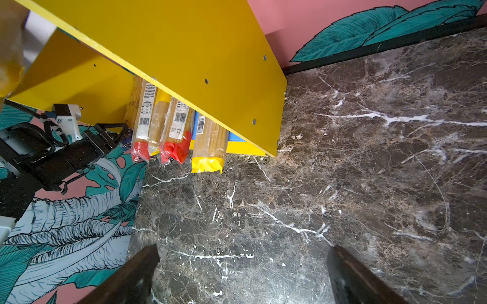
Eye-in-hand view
Query: Quick one: is the red-ended packet at column 176, row 135 leftward of the tool tip?
Result: Yes
Query: Still short of the red-ended packet at column 176, row 135 after the jaws advance 70 centimeters straight ahead?
Result: No
